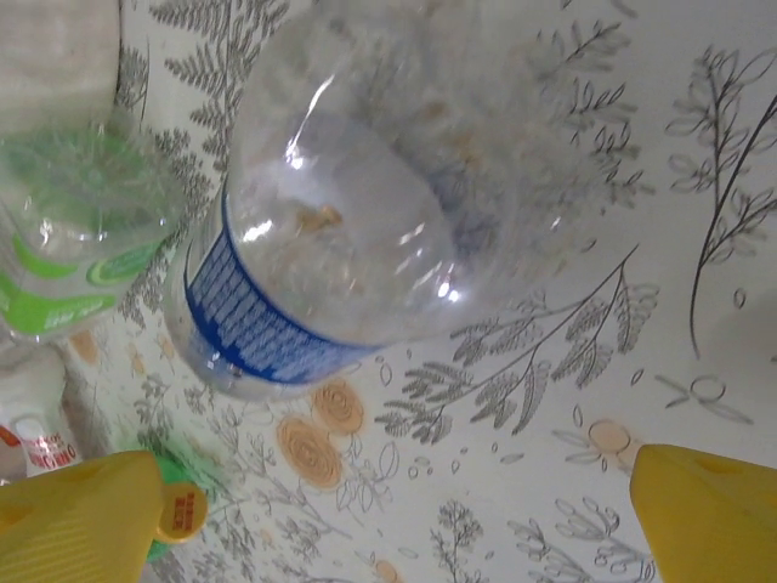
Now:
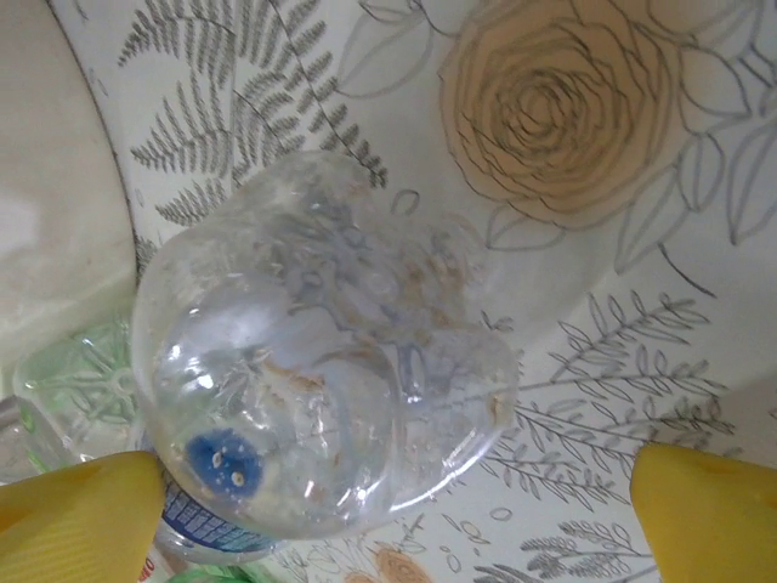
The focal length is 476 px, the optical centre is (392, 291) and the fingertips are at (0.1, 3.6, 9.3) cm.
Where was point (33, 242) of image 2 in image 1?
[25, 2]
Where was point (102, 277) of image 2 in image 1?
[81, 77]
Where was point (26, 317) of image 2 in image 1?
[3, 85]
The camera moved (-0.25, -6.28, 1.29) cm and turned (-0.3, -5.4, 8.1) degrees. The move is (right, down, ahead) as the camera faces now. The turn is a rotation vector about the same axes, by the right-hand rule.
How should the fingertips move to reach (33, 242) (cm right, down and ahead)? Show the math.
Match in image 1: (25, 2)
Lens distortion: small
Corrected for the turn = (25, 2) rotated by (0.3, 5.4, -8.1) degrees = (57, 66)
Disparity in y = 66 - 242 = -176 px
Pixels from centre = 66 - 291 = -225 px
Depth = (focal length * move down - pixels from centre * move ahead) / disparity = (476 * (-6.28) - (-225) * 1.29) / (-176) = (-2989.28 - (-290.25)) / (-176) = -2699.03 / (-176) = 15.3 cm
Right of the camera: about -11.7 cm
Down from the camera: about -1.6 cm
Offset = (right, down, depth) - fingertips = (-11.7, -1.6, 15.3) - (0.1, 3.6, 9.3) = (-11.8, -5.2, 6.0) cm
If I closed now, would that point be between the fingertips? no
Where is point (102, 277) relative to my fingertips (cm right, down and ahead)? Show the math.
Match in image 1: (81, 77)
Lens distortion: small
Corrected for the turn = (81, 77) rotated by (0.3, 5.4, -8.1) degrees = (116, 127)
Disparity in y = 127 - 277 = -150 px
Pixels from centre = 127 - 291 = -164 px
Depth = (focal length * move down - pixels from centre * move ahead) / disparity = (476 * (-6.28) - (-164) * 1.29) / (-150) = (-2989.28 - (-211.56)) / (-150) = -2777.72 / (-150) = 18.5 cm
Right of the camera = (x - centre x) * depth / focal length = (102 - 392) * 18.5 / 476 = -11.3 cm
Down from the camera = (y - centre y) * depth / focal length = (277 - 291) * 18.5 / 476 = -0.5 cm
Offset = (right, down, depth) - fingertips = (-11.3, -0.5, 18.5) - (0.1, 3.6, 9.3) = (-11.4, -4.1, 9.2) cm
If I closed now, would that point be between the fingertips? no
